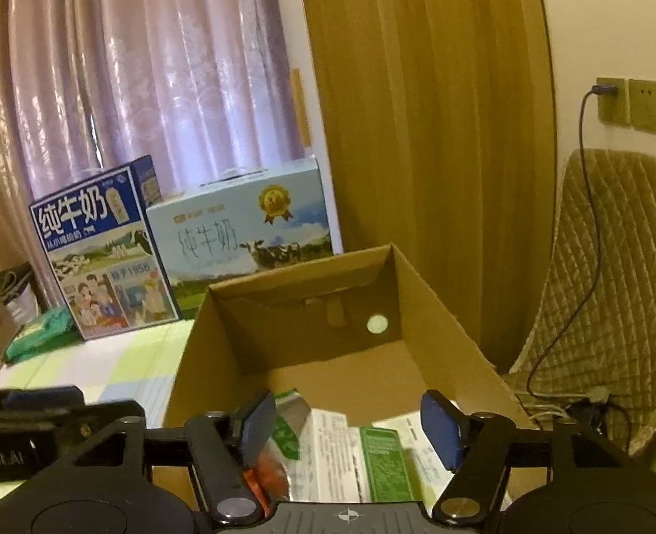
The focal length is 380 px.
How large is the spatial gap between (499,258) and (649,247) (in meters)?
0.37

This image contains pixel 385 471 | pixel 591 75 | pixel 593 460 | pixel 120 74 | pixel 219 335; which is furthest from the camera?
pixel 120 74

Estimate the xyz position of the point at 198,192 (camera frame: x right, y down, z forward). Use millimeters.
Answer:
(-193, -113, 535)

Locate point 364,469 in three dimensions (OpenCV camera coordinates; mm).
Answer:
(22, 122, 206)

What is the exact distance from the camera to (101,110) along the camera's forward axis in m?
1.21

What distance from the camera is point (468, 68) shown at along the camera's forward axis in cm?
60.8

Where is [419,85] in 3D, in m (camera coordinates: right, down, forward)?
(0.161, -0.330, 0.615)

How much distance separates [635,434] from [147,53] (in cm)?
181.6

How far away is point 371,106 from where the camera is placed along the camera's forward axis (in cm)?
62.4

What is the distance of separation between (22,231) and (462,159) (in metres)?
1.68

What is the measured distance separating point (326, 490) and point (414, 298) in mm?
207

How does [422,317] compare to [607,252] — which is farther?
[607,252]

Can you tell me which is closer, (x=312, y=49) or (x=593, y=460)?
(x=593, y=460)

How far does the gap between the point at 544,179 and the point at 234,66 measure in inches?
44.11

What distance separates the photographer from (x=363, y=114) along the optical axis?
0.63m

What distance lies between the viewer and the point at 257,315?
16.14 inches

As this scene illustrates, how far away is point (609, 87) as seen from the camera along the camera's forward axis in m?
0.46

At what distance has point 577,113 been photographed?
0.59m

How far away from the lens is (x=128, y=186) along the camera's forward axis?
1.661 ft

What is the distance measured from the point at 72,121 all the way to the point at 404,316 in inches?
59.52

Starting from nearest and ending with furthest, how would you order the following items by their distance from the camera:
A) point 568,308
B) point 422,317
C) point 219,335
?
point 422,317
point 219,335
point 568,308

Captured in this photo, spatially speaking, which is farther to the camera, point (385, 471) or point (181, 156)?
point (181, 156)

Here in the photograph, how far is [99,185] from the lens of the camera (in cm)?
49.7
